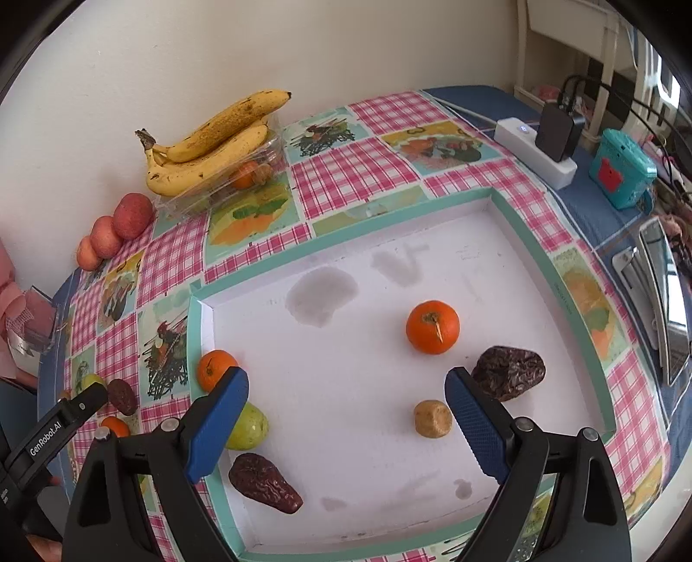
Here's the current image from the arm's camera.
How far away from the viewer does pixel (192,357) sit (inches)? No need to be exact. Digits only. 7
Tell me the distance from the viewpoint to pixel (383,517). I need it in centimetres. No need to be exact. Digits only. 13
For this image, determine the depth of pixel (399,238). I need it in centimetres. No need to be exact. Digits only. 22
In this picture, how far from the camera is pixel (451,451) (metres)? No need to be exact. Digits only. 0.14
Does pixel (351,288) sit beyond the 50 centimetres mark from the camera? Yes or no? no
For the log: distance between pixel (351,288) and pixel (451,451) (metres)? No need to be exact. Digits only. 0.14
